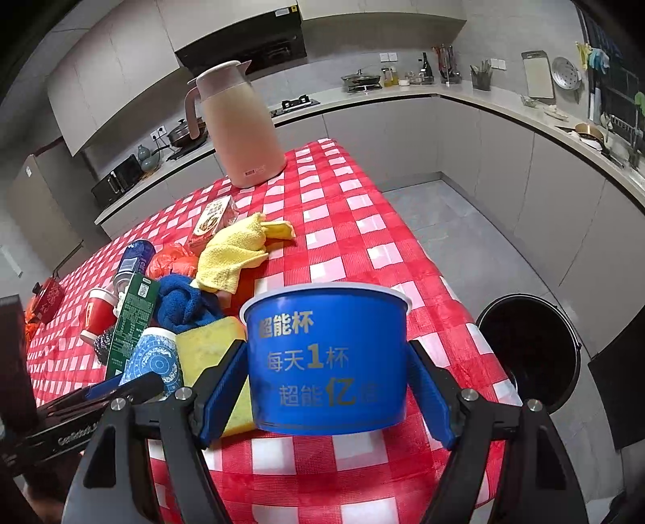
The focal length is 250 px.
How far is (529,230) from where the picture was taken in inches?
40.02

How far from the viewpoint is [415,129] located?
1510mm

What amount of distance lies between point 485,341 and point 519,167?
132.2 centimetres

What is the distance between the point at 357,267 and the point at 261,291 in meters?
0.103

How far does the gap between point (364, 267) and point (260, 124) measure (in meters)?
0.344

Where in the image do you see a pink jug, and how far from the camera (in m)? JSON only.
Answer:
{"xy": [238, 129], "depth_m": 0.367}

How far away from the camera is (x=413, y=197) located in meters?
1.769

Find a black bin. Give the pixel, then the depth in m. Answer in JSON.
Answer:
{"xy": [528, 351], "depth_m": 0.393}

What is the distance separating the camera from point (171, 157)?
1459 mm

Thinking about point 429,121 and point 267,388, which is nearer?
point 267,388

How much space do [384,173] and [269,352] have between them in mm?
1932

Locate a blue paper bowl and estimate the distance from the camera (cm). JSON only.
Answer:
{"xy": [327, 359], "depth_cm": 8.0}

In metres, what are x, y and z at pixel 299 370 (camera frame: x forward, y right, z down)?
(0.079, -0.009, 0.031)

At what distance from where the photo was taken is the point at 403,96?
135.2cm

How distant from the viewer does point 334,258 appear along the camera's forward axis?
0.261m

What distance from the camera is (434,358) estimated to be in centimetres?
16.3

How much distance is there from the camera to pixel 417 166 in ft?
5.737

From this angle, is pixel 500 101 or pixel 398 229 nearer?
pixel 398 229

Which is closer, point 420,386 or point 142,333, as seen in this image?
point 420,386

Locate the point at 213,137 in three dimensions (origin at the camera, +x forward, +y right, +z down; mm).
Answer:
(384, -213, -269)
